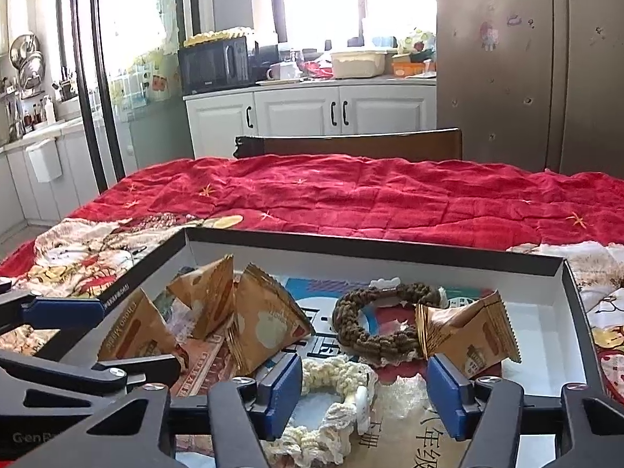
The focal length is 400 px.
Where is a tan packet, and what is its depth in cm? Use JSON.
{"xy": [474, 334], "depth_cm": 19.6}
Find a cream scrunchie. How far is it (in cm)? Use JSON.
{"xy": [325, 446], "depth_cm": 16.7}
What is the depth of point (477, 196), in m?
0.468
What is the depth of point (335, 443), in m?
0.167
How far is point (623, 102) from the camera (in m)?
1.067
